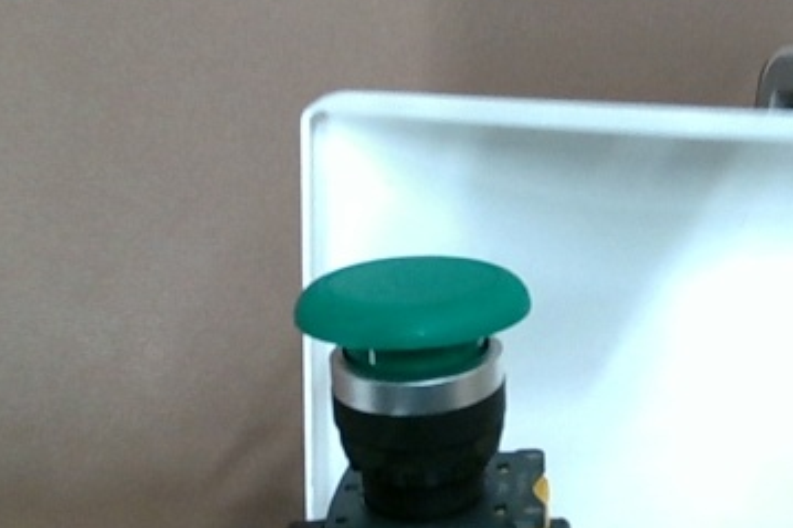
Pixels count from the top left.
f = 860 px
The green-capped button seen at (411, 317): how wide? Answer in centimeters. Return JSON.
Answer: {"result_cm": 3.8}
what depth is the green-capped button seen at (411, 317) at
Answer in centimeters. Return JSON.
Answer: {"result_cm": 14.0}
